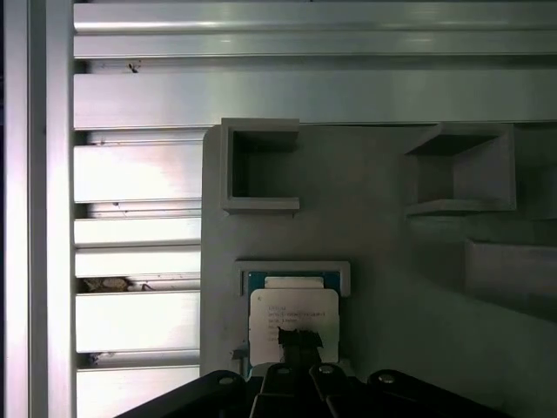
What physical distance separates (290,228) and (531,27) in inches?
7.20

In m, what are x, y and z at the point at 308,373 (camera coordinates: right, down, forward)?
(0.011, 0.057, 0.123)

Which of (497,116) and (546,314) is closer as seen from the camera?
(546,314)

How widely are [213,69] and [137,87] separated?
0.04 metres

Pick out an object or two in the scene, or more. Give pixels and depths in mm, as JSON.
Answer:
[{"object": "cpu", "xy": [292, 308], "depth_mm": 165}]

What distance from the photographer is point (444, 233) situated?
0.18 metres

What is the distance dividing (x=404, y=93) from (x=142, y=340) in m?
0.20

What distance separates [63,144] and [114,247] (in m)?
0.06

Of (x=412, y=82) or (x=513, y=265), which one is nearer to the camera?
(x=513, y=265)

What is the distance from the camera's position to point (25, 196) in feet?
0.60

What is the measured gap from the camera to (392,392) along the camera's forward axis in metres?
0.10

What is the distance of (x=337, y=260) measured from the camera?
18.1 centimetres

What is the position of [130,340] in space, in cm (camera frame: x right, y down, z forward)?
(-7.8, 6.8, 18.3)

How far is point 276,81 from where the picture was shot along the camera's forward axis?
0.19 meters

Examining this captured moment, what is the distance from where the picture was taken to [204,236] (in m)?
0.18

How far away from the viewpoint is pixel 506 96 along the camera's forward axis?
19.4 centimetres

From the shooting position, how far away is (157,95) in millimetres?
188
